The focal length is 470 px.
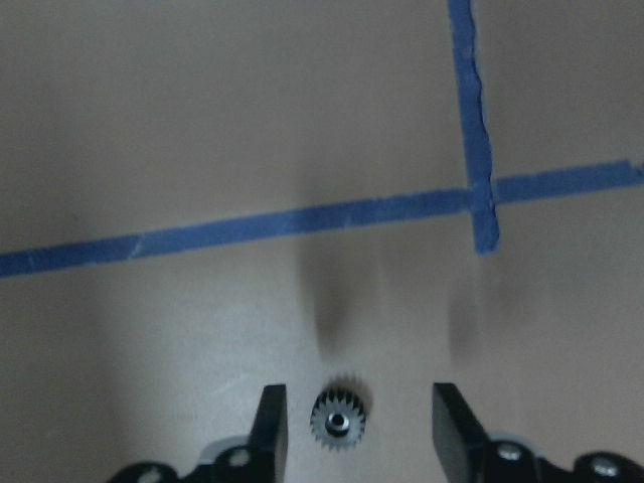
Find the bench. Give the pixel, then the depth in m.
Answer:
[201,152], 0.188 m

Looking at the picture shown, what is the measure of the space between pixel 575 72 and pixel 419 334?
115 mm

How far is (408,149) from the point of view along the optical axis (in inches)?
7.12

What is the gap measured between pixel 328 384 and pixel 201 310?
0.198 feet

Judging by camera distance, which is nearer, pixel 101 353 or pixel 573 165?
pixel 573 165

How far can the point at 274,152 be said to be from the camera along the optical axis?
185mm

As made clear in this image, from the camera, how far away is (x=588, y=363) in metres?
0.181

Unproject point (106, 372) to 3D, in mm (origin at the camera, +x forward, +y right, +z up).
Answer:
(199, -93, -56)

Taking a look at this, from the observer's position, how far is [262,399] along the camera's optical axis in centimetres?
14.4

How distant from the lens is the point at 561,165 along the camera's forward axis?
0.177 meters

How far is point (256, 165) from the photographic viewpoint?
186mm

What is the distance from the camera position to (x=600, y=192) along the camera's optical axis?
0.176m

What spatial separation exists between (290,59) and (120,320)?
0.127 meters

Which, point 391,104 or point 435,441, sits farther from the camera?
point 391,104

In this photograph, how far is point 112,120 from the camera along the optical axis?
190 mm

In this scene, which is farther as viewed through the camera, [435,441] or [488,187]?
[488,187]

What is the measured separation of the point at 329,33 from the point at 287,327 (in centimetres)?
11.7

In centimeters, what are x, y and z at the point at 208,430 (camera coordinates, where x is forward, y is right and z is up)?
(19.7, -4.8, -7.9)
